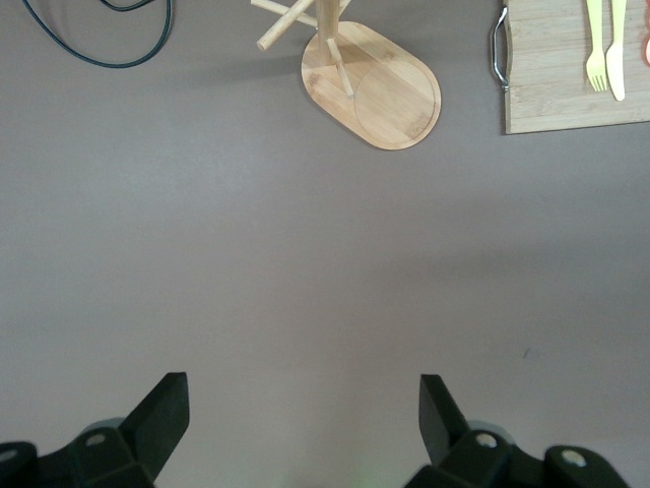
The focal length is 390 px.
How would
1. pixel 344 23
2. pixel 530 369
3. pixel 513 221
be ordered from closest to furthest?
pixel 344 23
pixel 513 221
pixel 530 369

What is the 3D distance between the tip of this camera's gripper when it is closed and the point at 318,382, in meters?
0.531

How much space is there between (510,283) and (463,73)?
0.335 m

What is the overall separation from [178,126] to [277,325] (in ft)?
1.149

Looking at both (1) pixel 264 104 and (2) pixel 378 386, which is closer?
(1) pixel 264 104

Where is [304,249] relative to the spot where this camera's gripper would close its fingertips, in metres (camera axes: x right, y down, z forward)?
(-0.028, -0.060, 0.466)

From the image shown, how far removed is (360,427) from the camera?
0.683 meters

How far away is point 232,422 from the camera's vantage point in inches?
26.87

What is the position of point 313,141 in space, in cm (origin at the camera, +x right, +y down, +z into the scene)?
(-2.3, -16.3, 60.2)

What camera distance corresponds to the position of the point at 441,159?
605 mm

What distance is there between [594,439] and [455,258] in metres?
0.416

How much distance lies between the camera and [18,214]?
0.621 meters

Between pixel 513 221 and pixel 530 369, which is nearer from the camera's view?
pixel 513 221

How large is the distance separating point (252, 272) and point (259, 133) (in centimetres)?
21.8

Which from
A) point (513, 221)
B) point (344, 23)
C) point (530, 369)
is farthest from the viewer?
point (530, 369)

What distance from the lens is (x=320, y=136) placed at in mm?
601

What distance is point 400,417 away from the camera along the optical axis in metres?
0.679

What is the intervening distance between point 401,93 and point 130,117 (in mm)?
412

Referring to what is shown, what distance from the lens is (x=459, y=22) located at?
0.572 metres

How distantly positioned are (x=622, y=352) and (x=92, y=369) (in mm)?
897

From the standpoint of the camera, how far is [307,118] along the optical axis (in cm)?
59.6

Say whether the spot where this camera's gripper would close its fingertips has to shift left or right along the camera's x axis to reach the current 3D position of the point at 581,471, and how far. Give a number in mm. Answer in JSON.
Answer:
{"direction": "right", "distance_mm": 69}

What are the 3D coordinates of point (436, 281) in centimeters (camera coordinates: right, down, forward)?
(17.5, 5.3, 63.8)

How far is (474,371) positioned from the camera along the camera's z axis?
2.177ft

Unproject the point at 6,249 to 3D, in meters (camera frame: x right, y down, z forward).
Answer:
(-0.520, 0.002, 0.631)

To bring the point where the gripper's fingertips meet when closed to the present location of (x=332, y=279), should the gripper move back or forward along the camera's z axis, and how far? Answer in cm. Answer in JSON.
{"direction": "forward", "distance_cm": 47.4}

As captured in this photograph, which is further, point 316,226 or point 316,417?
point 316,417
